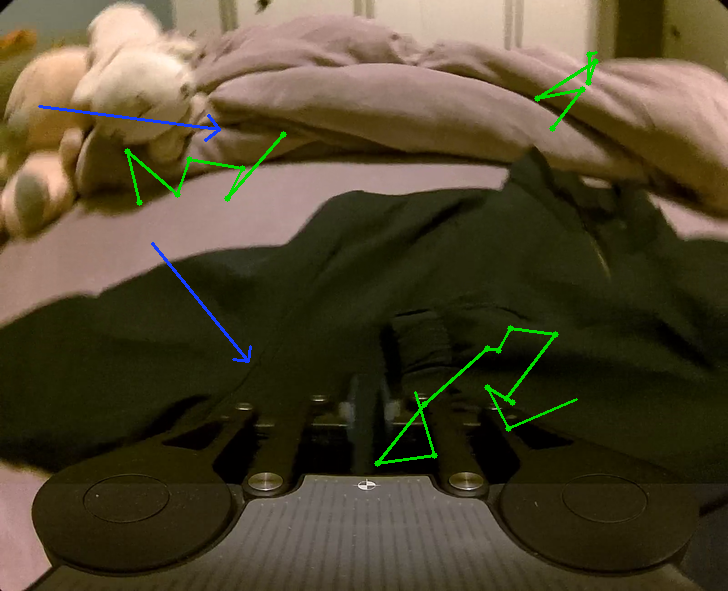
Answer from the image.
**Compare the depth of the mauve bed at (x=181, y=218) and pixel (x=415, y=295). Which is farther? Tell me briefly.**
I think the mauve bed at (x=181, y=218).

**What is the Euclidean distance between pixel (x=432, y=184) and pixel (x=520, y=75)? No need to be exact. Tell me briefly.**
roughly 224 millimeters

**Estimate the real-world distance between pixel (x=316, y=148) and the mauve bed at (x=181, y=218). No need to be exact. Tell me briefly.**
It's about 207 millimeters.

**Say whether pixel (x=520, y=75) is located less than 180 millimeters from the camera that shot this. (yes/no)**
no

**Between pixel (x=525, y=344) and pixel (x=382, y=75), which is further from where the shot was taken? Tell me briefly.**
Looks like pixel (x=382, y=75).

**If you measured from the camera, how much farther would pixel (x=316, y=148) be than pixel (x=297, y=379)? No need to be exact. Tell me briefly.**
293 millimeters.

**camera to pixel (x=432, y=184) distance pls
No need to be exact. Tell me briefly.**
It's 353 millimeters away.

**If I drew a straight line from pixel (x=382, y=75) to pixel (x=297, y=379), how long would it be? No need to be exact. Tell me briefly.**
Estimated: 408 millimeters.

